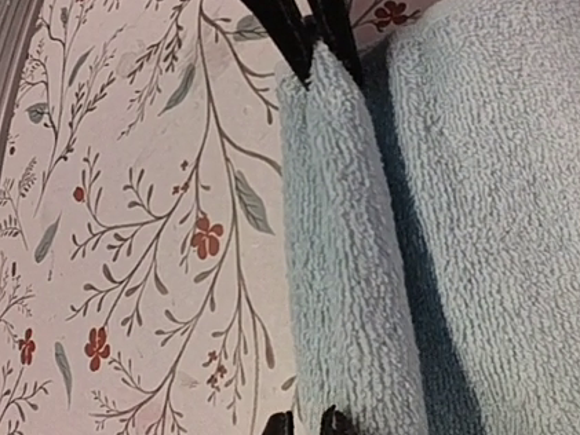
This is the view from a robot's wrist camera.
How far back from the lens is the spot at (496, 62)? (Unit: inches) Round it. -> 4 in from the camera.
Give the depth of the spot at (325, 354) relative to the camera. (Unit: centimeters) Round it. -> About 11 cm.
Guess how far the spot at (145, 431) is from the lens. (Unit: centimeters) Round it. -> Somewhere near 16 cm.
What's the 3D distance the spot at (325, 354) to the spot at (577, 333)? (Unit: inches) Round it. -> 2 in or so.
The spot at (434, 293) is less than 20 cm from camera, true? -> Yes.
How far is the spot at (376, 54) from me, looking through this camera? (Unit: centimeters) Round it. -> About 14 cm.
